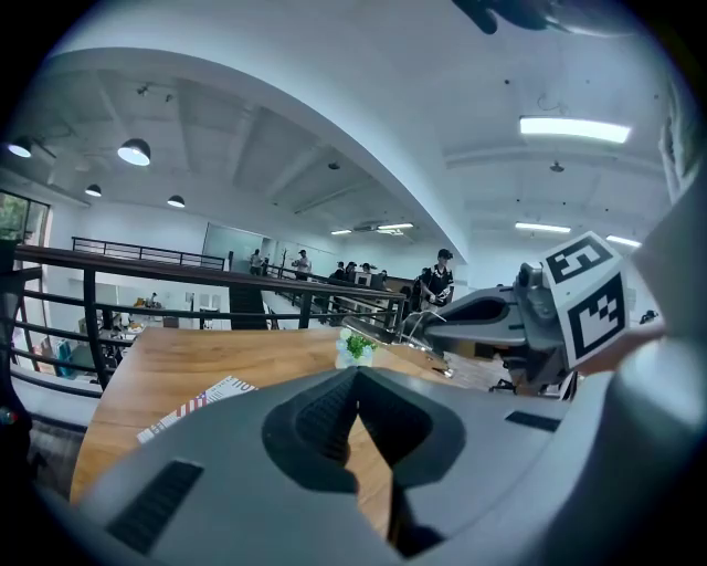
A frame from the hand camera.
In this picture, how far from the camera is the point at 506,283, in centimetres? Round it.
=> About 334 centimetres from the camera.
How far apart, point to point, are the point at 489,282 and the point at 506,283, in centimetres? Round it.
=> Looks like 43 centimetres.
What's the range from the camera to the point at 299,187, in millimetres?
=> 4216 millimetres or so.
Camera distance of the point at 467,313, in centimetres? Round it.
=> Roughly 17 centimetres from the viewpoint.
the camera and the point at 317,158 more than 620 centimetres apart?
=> nope
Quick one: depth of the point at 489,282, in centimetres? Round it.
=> Looks like 361 centimetres.
